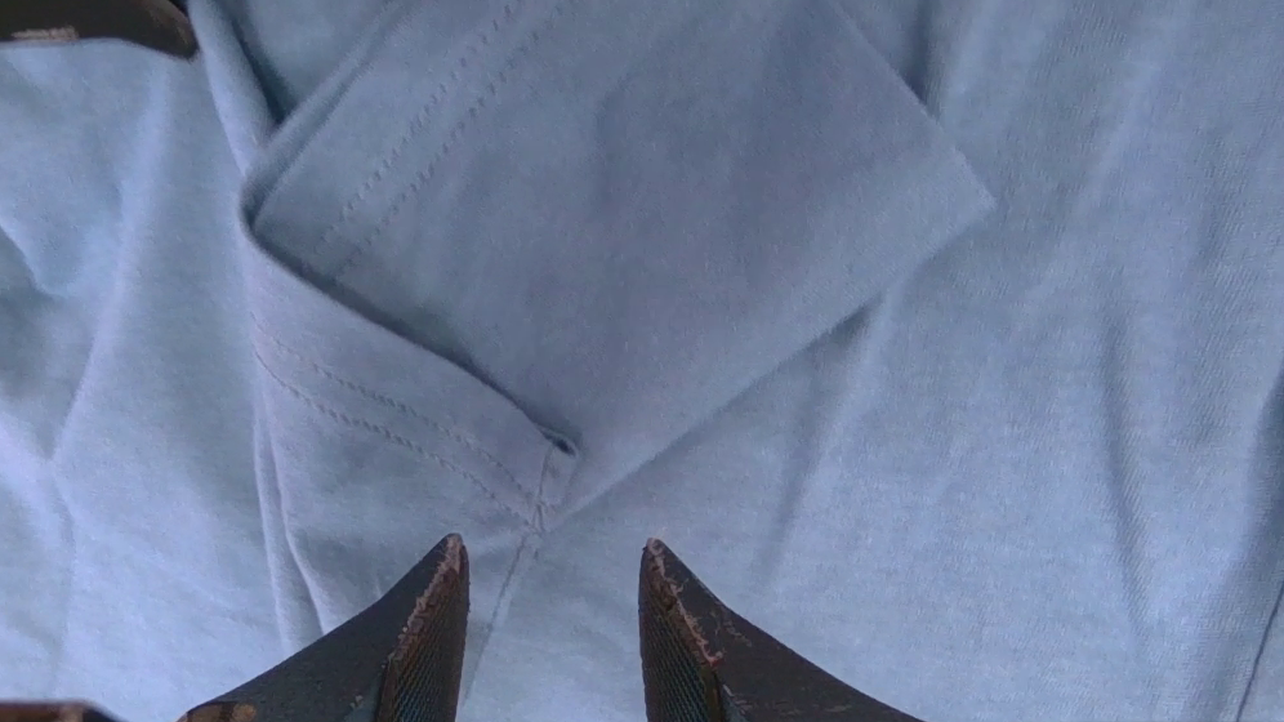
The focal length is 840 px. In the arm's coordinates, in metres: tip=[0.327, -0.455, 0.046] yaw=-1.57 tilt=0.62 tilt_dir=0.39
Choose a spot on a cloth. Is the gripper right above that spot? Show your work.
Cloth: at (828, 276)
Going straight down, the gripper lands at: (586, 501)
Offset right in the image ≈ 0.043 m
Offset up in the image ≈ 0.048 m
Image right, in the arm's axes = (cos(yaw), sin(yaw)) = (cos(-1.57), sin(-1.57)) = (0.001, -1.000)
Image up, in the arm's axes = (-sin(yaw), cos(yaw)) = (1.000, 0.001)
Move = offset right * image right + offset up * image up = 0.043 * (0.001, -1.000) + 0.048 * (1.000, 0.001) = (0.048, -0.043) m
Target = tip + move = (0.327, -0.455) + (0.048, -0.043) = (0.375, -0.498) m
Distance to move = sqrt(0.048^2 + (-0.043)^2) = 0.064 m
Lined up (within 0.02 m)? 0.064 >= 0.02, so no
